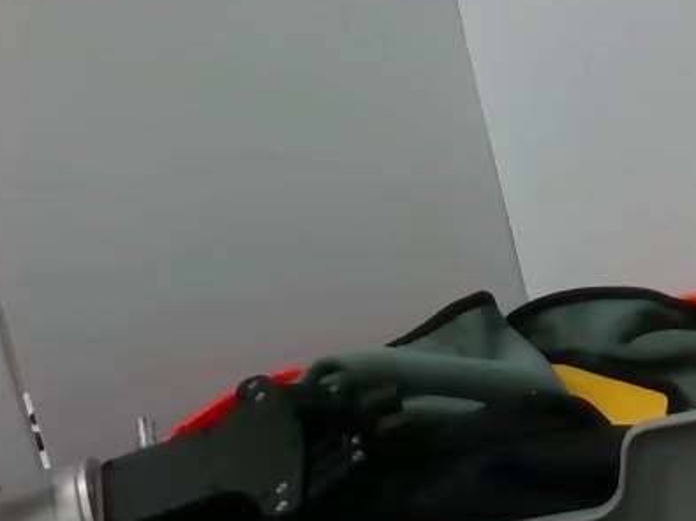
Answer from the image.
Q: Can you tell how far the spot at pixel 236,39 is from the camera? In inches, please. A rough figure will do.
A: The camera is 30 in from the spot at pixel 236,39.
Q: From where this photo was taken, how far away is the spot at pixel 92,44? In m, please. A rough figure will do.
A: Its depth is about 0.74 m.
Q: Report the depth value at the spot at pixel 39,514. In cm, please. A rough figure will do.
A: The depth is 46 cm.
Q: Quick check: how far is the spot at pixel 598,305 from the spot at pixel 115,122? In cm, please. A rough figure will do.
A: ~35 cm
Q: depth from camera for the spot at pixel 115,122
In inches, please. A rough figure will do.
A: About 29 in.
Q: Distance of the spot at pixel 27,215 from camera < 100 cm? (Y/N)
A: Y.
